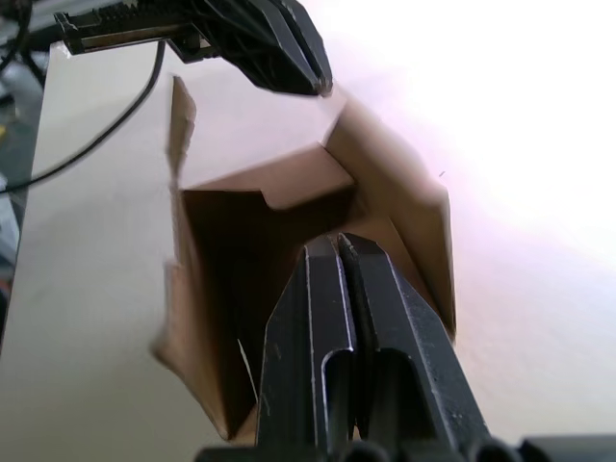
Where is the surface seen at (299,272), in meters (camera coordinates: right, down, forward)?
(-0.002, 0.008, 0.073)

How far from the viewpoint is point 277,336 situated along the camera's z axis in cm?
6.2

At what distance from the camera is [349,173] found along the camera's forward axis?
0.145 m

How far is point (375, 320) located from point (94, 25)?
16.0cm

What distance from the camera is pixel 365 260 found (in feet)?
0.248

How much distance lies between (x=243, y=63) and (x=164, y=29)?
1.71 inches

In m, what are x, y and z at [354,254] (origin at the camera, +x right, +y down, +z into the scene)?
(0.009, 0.005, 0.078)

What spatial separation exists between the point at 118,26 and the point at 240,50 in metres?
0.054

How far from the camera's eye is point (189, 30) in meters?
0.157

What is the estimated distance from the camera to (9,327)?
19.9cm

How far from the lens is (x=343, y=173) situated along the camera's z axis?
0.480ft

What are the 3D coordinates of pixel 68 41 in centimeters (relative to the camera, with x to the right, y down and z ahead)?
(-9.6, -7.5, 14.6)

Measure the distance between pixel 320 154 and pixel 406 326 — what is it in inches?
4.26

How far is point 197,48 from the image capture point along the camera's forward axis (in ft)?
0.551

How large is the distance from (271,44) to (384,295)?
0.330ft

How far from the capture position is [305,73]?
0.434 feet

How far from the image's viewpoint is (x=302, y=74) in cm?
13.2
